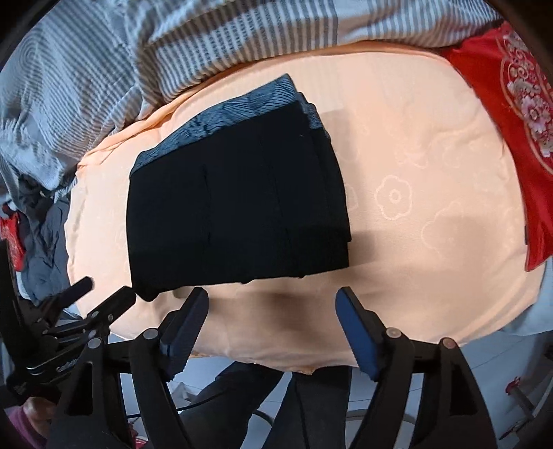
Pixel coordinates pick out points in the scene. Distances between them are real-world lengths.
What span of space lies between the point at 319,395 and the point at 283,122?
1.276 feet

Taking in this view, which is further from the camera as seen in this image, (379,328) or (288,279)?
(288,279)

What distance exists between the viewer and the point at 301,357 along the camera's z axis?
226mm

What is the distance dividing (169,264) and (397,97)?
1.167 feet

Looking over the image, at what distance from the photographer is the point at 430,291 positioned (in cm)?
18.0

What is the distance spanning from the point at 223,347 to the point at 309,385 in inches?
6.98

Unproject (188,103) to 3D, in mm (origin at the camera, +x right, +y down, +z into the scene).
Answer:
(-161, -238, 319)

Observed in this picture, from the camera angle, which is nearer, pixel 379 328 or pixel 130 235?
pixel 379 328

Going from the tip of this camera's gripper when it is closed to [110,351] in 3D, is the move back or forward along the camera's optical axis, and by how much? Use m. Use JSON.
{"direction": "back", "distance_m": 0.068}

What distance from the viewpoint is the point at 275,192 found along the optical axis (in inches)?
6.66

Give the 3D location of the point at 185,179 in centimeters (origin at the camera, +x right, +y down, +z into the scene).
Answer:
(-9.1, -5.4, 19.8)

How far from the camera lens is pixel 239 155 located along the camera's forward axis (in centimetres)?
17.9

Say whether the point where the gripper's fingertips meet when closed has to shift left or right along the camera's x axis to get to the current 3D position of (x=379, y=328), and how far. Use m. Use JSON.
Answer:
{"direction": "right", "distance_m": 0.043}

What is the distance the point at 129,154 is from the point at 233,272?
1.223 feet

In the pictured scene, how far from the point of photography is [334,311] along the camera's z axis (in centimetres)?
21.1

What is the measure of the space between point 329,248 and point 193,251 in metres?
0.125

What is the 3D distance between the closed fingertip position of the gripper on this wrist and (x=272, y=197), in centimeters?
7.7

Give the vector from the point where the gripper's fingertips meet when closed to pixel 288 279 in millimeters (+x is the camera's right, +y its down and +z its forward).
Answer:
(13, 14, 97)

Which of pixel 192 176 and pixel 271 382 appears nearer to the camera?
pixel 192 176

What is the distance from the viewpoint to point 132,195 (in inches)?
9.08

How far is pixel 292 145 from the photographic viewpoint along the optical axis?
167mm

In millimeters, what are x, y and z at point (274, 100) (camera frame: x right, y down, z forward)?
(-1, -117, 163)

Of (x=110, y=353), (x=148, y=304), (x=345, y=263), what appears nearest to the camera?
(x=110, y=353)

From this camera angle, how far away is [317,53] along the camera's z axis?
25.5 centimetres

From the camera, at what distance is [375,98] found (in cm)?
22.3

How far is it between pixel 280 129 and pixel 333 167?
0.055m

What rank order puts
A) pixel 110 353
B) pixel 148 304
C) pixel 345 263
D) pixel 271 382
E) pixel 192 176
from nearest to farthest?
pixel 110 353 → pixel 345 263 → pixel 192 176 → pixel 148 304 → pixel 271 382
